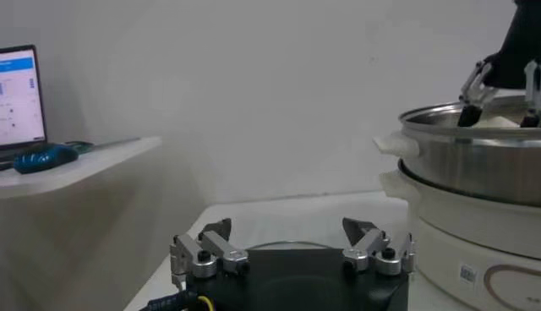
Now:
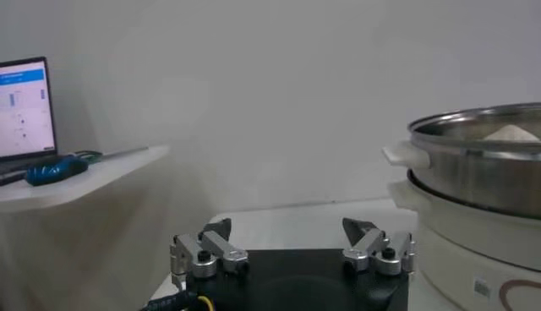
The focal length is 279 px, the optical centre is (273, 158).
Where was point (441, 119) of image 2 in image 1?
[432, 111]
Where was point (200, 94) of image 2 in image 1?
[193, 85]
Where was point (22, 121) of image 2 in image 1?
[11, 110]
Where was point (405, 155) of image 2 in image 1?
[395, 144]
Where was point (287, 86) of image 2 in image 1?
[281, 78]
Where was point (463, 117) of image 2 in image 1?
[453, 110]
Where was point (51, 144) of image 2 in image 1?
[41, 135]
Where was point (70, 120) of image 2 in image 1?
[61, 110]
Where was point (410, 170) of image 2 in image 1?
[401, 160]
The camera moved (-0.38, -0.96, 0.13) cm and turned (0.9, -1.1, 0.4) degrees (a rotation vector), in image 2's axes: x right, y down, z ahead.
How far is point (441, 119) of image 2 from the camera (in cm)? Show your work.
Same point in image 1: (432, 111)
Lens distortion: small
Without the rotation = (432, 111) rotated by (-0.9, 1.1, -0.4) degrees = (438, 114)
Parallax in y = 114 - 119 = -5 px, too small to triangulate
Depth by eye ≈ 45.5 cm
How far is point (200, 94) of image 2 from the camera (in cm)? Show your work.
Same point in image 1: (193, 85)
Lens distortion: small
Without the rotation = (193, 85) rotated by (-0.9, 1.1, -0.4) degrees = (199, 91)
Parallax in y = 91 - 94 = -3 px, too small to triangulate
Depth by eye ≈ 70.6 cm
